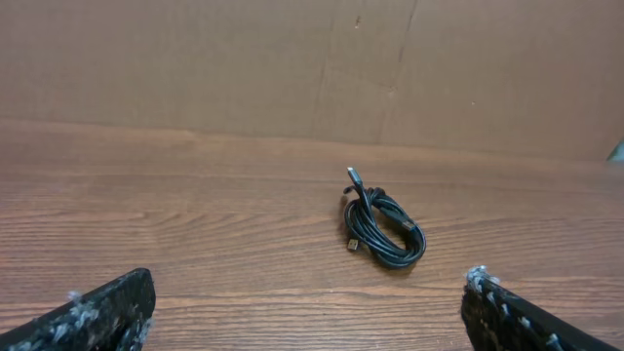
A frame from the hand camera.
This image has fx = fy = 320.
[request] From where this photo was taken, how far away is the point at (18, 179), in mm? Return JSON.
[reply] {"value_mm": 382}
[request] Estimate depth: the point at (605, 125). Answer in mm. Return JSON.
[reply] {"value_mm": 778}
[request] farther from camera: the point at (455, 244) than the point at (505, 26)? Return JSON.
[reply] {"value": false}
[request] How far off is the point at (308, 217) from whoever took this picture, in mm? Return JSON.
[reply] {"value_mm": 411}
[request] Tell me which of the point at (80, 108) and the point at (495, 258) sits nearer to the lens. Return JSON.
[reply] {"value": "point at (495, 258)"}
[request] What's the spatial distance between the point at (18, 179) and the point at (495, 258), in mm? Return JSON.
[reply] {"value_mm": 600}
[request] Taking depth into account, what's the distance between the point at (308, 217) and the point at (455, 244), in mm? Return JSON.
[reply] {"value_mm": 195}
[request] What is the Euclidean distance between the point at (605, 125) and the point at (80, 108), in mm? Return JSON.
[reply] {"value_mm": 1148}
